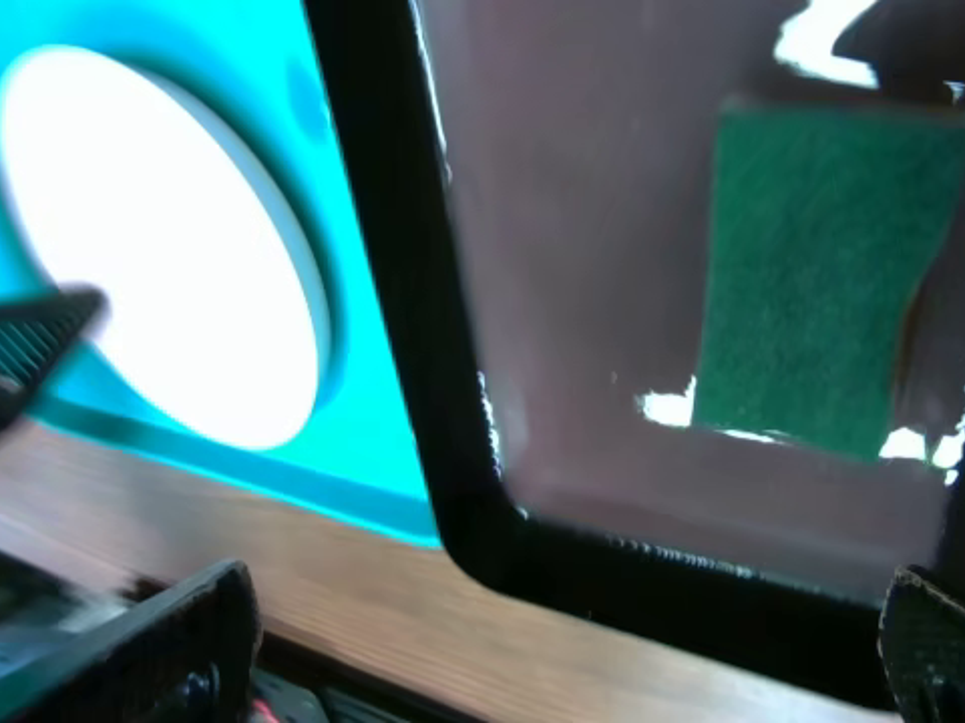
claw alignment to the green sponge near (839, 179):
6 cm to the right, 5 cm up
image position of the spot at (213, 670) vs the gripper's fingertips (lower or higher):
lower
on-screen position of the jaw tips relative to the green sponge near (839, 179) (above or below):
below
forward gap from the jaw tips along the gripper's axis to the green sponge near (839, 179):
8 cm
